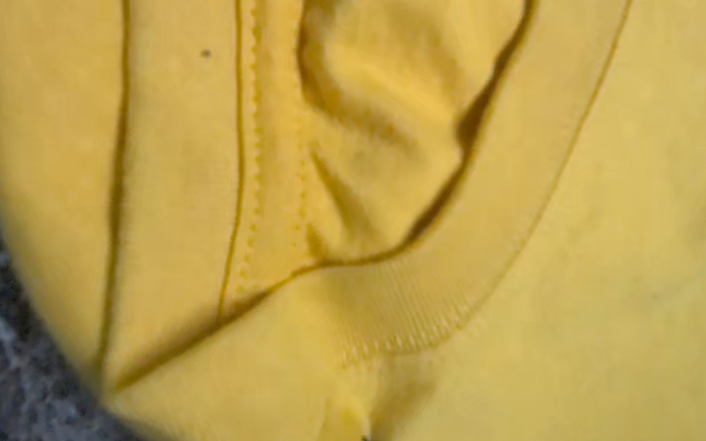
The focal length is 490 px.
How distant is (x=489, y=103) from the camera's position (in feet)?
0.305

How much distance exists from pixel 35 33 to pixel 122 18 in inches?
0.47

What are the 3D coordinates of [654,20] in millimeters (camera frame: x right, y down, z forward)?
(63, -39, 102)

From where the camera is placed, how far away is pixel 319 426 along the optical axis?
85mm

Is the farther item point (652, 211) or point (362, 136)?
point (652, 211)

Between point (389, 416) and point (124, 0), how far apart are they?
0.272 ft

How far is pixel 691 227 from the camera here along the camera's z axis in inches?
4.59

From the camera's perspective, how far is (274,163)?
0.268 ft

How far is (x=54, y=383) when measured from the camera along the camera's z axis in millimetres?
85

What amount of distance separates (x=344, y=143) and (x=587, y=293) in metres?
0.063

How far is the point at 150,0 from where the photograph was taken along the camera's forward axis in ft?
0.231

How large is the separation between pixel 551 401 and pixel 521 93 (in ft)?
0.207

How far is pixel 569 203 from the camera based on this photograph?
0.103 metres

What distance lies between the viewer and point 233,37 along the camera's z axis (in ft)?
0.246

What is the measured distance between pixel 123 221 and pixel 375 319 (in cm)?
4.7

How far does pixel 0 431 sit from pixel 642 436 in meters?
0.141

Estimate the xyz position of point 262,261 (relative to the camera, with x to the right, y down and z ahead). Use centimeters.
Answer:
(-1.6, 0.6, 8.5)

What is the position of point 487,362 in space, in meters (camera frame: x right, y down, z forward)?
(0.027, 0.027, 0.103)

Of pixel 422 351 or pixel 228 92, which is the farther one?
pixel 422 351

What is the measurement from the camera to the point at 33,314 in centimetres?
8.1
